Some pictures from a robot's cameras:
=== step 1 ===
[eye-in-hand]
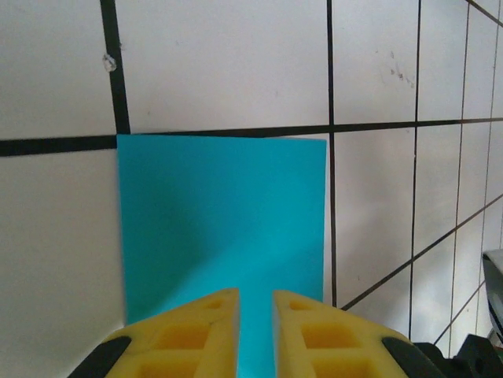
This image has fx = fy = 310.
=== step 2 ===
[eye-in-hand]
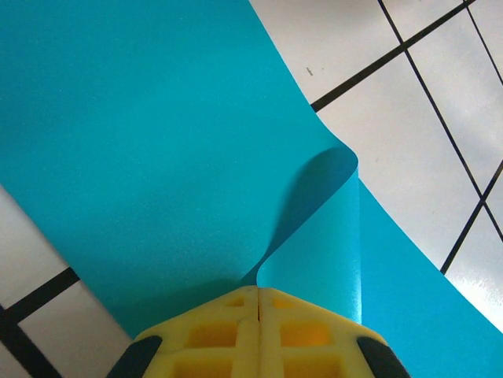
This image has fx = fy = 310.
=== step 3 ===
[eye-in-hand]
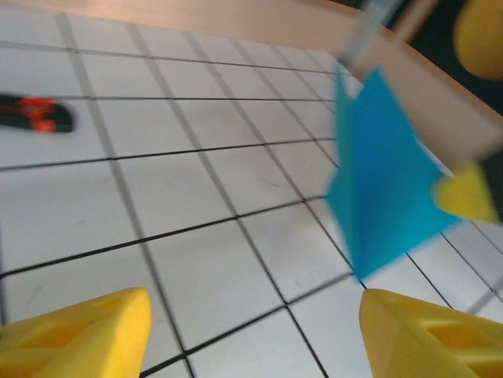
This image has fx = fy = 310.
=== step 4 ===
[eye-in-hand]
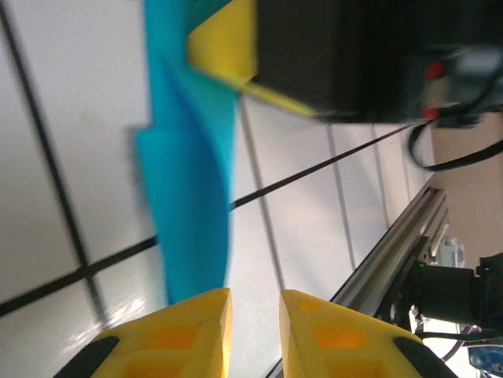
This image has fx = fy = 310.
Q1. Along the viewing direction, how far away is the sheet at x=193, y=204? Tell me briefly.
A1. 141 mm.

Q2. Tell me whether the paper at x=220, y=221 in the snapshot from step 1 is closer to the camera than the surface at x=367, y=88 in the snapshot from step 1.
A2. Yes

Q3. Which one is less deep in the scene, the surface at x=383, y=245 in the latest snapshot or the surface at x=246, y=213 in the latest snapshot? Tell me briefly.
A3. The surface at x=246, y=213 in the latest snapshot is closest.

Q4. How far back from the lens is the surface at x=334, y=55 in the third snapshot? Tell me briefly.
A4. The camera is 803 mm from the surface at x=334, y=55 in the third snapshot.

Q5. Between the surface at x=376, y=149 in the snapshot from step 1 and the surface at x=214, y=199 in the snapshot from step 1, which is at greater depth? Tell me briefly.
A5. The surface at x=376, y=149 in the snapshot from step 1 lies farther out.

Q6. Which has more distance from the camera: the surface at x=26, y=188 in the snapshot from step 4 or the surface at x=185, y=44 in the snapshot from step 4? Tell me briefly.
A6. The surface at x=185, y=44 in the snapshot from step 4, I'd say.

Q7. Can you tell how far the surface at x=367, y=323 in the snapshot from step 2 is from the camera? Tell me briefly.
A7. I'd say 117 mm.

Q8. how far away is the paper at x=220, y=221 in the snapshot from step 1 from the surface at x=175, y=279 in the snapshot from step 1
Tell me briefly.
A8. My estimate is 25 mm.

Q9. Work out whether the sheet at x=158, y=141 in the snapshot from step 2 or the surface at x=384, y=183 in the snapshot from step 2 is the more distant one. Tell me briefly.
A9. The surface at x=384, y=183 in the snapshot from step 2 is the farther one.

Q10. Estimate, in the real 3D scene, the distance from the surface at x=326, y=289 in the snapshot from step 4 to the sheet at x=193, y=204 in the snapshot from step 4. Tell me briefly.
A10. Around 141 mm.

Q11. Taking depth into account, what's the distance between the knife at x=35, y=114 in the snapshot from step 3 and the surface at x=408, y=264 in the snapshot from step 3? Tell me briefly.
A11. Best guess: 440 mm.

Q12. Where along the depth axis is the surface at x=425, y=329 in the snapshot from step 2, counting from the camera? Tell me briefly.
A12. I'd estimate 134 mm.

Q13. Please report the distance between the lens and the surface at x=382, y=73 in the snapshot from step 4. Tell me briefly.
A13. Maybe 121 mm.

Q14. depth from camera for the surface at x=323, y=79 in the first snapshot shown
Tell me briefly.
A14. Looks like 144 mm.

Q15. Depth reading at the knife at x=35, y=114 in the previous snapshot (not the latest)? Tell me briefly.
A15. 294 mm, roughly.

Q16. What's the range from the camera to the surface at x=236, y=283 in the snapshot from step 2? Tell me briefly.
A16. Looks like 94 mm.

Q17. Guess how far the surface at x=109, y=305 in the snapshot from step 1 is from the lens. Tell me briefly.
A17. About 90 mm.

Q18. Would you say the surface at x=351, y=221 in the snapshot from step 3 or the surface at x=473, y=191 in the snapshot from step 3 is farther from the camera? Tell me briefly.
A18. That would be the surface at x=351, y=221 in the snapshot from step 3.

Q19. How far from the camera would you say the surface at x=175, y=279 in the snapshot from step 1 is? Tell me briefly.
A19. I'd say 103 mm.

